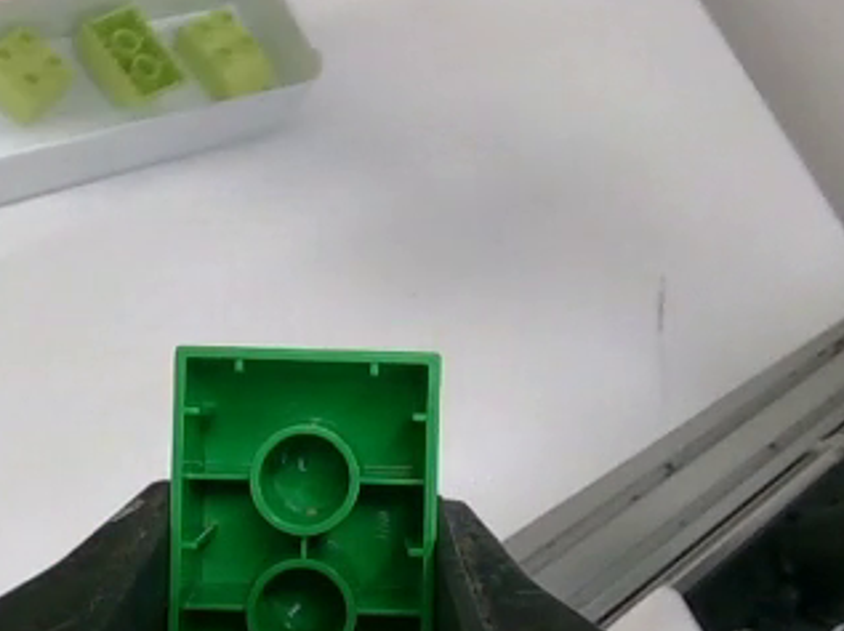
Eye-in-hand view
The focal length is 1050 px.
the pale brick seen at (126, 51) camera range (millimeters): 505
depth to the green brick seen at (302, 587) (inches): 5.1
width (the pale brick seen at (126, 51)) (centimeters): 3.7
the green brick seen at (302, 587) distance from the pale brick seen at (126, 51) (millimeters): 434
